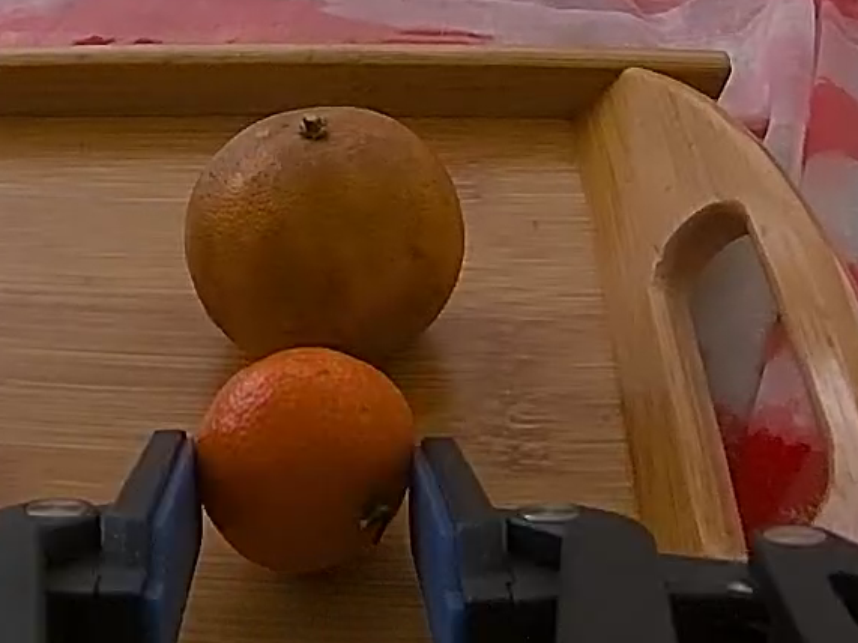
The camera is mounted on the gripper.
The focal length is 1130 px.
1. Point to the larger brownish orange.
(323, 233)
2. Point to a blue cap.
This image doesn't seem to have a blue cap in it.
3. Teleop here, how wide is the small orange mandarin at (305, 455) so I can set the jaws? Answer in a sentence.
That'd be about 2.7 centimetres.
